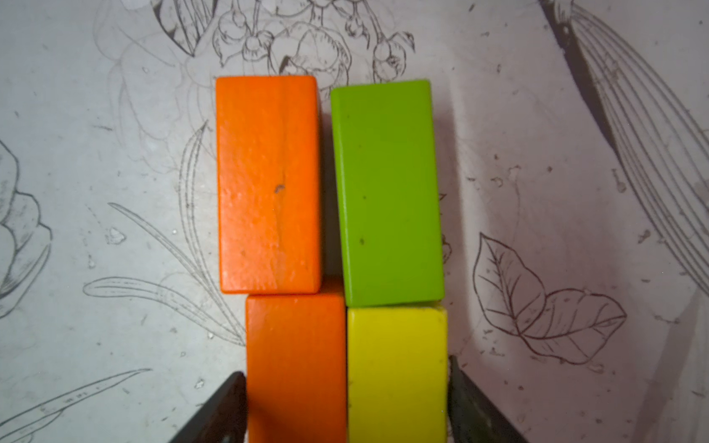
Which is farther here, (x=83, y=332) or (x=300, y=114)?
(x=83, y=332)

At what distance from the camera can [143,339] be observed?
11.1 centimetres

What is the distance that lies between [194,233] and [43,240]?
6.0 cm

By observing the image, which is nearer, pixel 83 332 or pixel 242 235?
pixel 242 235

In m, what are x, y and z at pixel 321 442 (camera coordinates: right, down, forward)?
(-0.010, 0.062, 0.084)

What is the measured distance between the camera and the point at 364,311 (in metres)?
0.084

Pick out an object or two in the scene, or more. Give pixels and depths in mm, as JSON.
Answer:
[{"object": "green brick", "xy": [389, 193], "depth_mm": 83}, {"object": "yellow brick", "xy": [397, 391], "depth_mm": 84}]

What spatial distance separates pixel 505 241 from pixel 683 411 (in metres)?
0.098

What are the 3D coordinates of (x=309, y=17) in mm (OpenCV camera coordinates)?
(-18, -74, 112)

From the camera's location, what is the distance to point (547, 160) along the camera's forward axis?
116 millimetres

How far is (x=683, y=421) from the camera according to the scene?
0.119 meters

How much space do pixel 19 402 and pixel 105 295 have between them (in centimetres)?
5.4

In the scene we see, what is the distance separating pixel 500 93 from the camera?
11.5 cm

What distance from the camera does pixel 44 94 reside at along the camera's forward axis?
0.356ft

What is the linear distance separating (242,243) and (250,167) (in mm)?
21

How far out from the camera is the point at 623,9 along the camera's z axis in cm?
11.6

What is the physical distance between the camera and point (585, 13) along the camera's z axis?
0.379 feet
